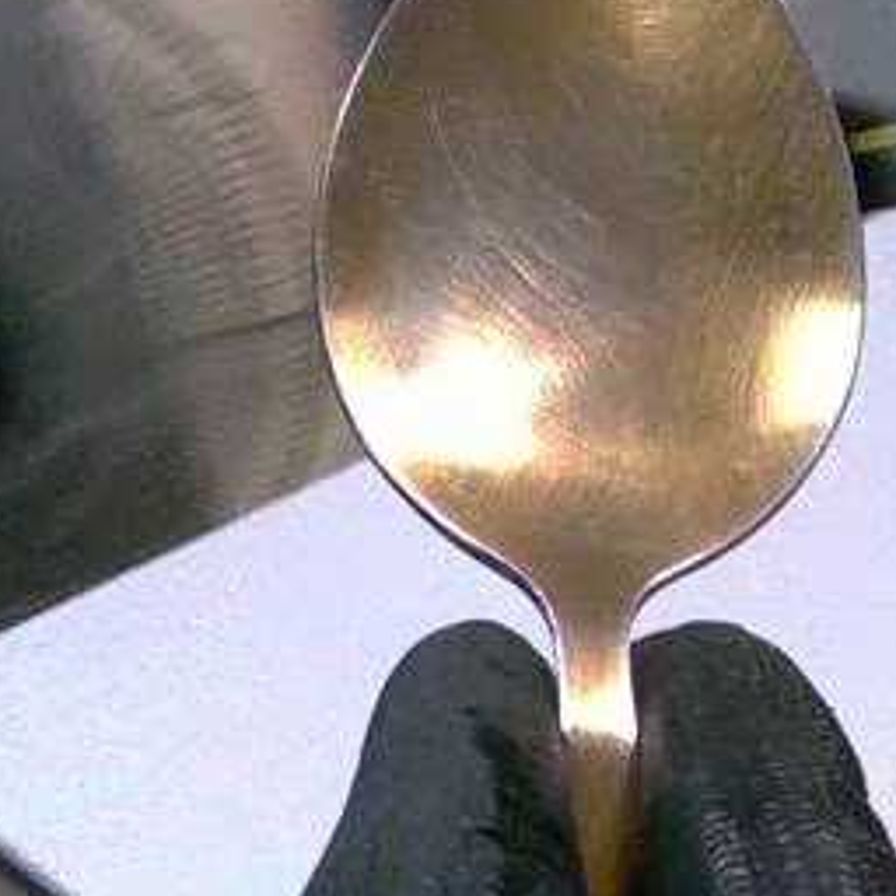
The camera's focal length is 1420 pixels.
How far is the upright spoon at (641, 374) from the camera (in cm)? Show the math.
Actual size ≈ 4.1 cm
Edge pixels: (399, 492), (862, 268)
Apparent size = sqrt((862 - 399)^2 + (492 - 268)^2) = 514 px
Distance from the camera = focal length * actual size / apparent size = 1420 * 4.1 / 514 = 11.3 cm
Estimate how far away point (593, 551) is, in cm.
11.1
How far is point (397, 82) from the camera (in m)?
0.113
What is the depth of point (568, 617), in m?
0.110
